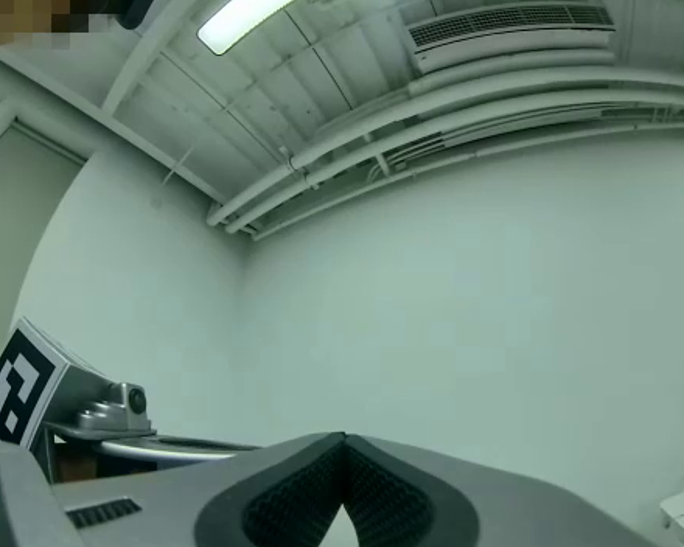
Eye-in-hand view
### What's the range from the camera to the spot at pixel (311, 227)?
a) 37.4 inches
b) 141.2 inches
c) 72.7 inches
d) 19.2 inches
c)

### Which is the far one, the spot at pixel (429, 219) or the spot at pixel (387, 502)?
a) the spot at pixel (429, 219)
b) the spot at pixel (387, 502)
a)

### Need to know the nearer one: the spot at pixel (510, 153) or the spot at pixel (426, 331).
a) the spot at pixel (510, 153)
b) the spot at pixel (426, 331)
b)

